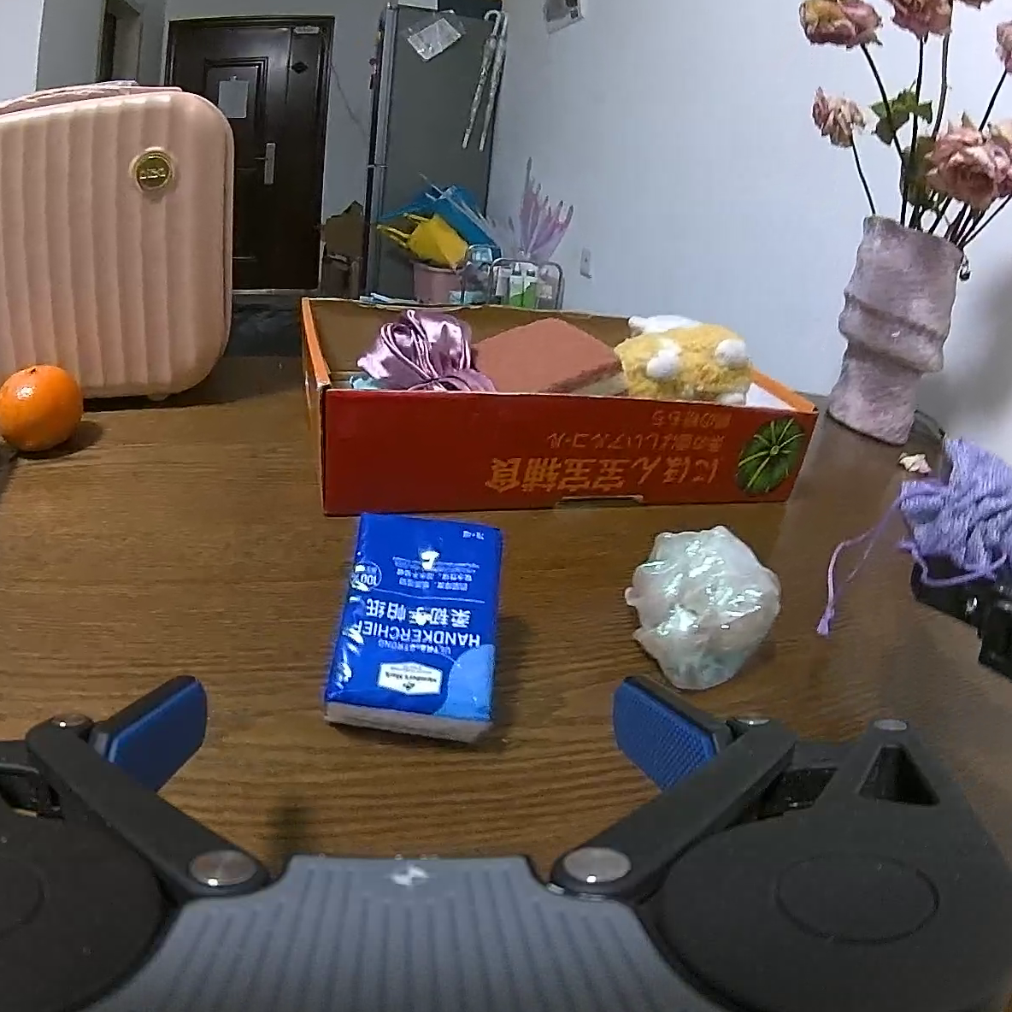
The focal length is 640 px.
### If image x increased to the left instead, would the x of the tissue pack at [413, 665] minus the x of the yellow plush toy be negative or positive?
Positive.

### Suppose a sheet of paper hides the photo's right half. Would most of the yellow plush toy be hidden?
Yes.

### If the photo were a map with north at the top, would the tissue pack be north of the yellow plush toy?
No.

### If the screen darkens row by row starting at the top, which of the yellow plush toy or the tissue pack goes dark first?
The yellow plush toy.

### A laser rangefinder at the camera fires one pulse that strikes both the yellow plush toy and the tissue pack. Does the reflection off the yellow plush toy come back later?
Yes.

